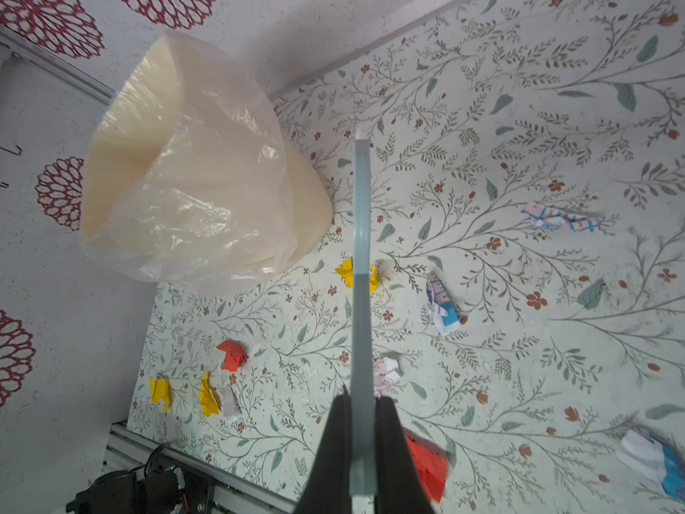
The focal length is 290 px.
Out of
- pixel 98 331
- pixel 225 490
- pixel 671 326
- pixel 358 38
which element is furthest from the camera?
pixel 98 331

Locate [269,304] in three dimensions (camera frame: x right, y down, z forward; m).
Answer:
(-0.131, 0.080, 0.536)

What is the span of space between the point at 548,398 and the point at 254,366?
17.27 inches

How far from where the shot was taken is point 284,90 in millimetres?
668

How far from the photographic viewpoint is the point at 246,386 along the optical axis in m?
0.522

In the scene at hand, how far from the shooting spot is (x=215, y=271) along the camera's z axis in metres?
0.354

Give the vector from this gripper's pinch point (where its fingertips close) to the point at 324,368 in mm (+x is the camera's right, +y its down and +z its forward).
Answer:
(-31, 107, 342)

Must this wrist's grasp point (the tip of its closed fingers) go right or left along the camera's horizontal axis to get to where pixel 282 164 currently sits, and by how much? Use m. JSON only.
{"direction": "left", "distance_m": 0.076}

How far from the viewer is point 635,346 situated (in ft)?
0.809

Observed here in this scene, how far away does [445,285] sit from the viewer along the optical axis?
0.360 m

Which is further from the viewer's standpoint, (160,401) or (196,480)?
(160,401)

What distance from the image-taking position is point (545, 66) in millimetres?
346

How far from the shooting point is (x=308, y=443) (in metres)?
0.424

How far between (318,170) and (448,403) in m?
0.414

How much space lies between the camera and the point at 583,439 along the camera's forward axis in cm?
25.5

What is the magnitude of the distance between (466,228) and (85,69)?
916 mm

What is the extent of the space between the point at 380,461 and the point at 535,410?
11.80 inches

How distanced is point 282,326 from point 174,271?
206mm

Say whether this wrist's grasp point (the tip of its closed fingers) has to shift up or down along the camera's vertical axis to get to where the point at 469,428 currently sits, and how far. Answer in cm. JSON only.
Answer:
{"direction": "down", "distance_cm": 12.9}

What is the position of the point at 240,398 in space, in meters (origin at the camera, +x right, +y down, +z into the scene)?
(-0.175, 0.231, 0.524)

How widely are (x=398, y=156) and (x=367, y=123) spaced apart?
10.0cm

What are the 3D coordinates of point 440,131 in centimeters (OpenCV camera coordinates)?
(14.6, -17.5, 41.3)

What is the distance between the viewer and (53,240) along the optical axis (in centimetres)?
69.0

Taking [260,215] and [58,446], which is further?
[58,446]

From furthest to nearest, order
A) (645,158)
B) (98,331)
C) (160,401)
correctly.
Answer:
(98,331) > (160,401) > (645,158)

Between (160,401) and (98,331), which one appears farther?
(98,331)

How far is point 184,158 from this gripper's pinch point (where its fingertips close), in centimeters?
27.6
